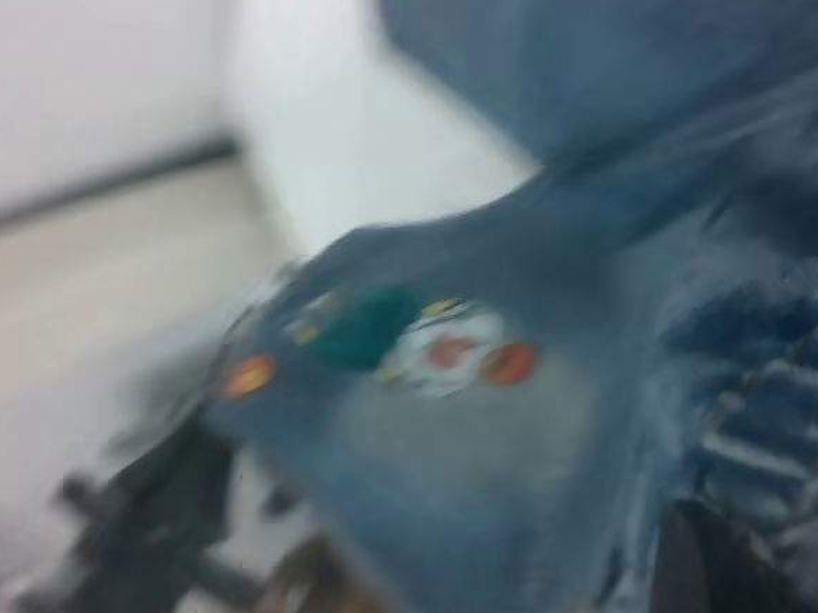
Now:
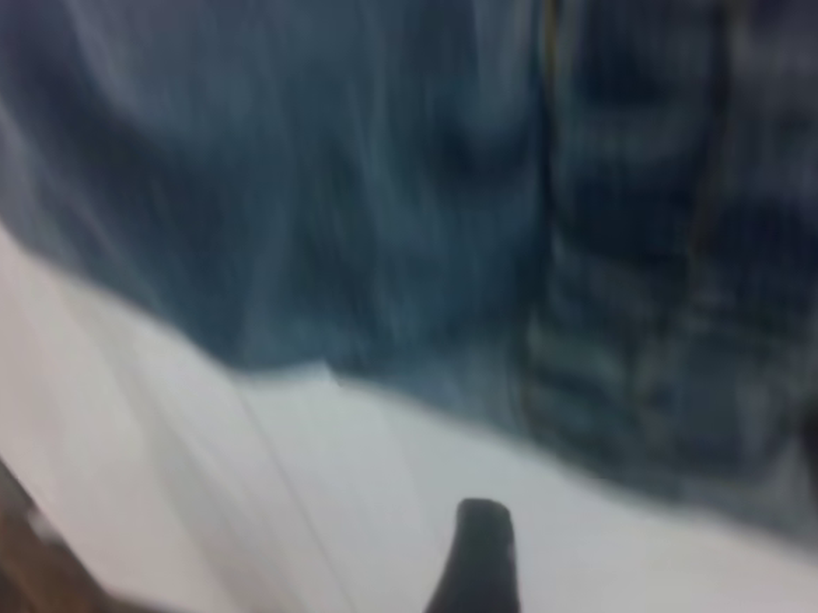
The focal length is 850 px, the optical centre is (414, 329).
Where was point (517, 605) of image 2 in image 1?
on the gripper
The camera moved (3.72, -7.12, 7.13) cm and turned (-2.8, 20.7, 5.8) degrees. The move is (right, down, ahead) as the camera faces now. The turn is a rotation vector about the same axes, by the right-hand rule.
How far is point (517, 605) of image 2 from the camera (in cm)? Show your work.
In image 1: it moves with the camera, so can't triangulate
Estimated depth ≈ 9.6 cm
